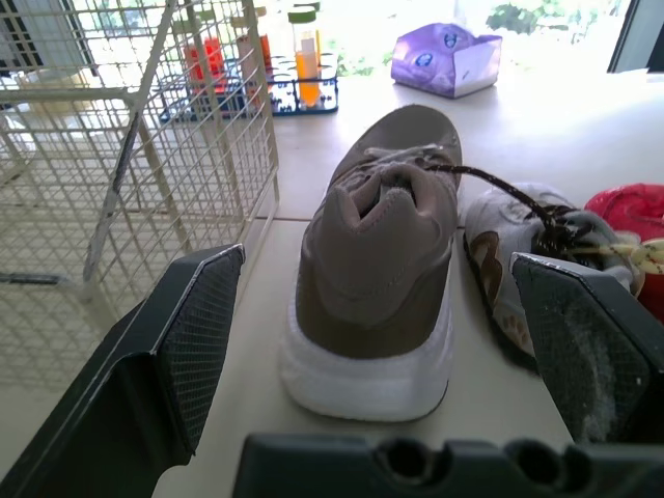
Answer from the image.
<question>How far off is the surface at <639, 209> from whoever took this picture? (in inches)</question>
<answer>The camera is 8.8 inches from the surface at <639, 209>.</answer>
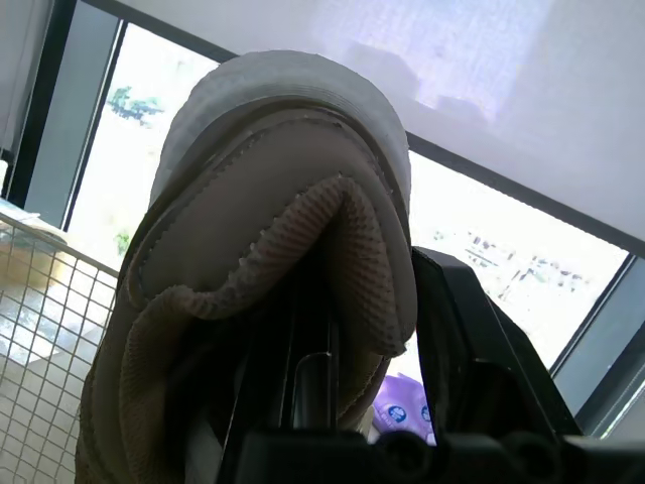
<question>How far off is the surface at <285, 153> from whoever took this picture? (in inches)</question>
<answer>The camera is 2.5 inches from the surface at <285, 153>.</answer>
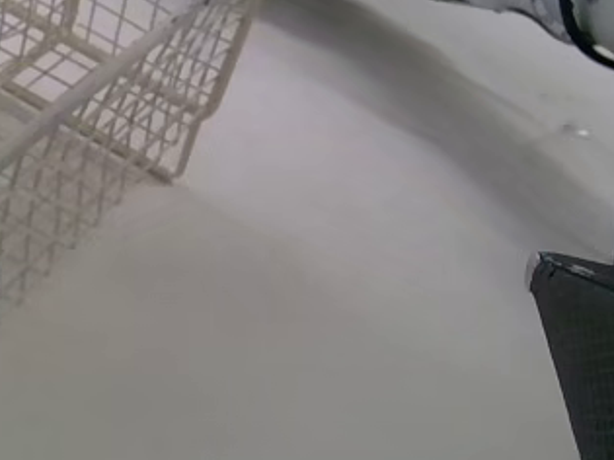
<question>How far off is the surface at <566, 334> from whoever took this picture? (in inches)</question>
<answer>The camera is 3.8 inches from the surface at <566, 334>.</answer>
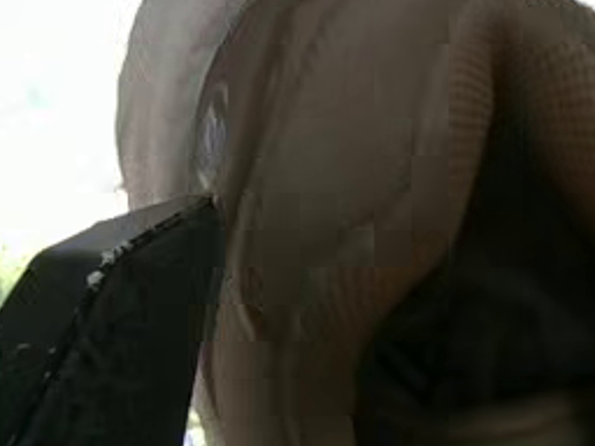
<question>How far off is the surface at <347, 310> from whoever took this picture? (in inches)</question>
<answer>The camera is 3.9 inches from the surface at <347, 310>.</answer>
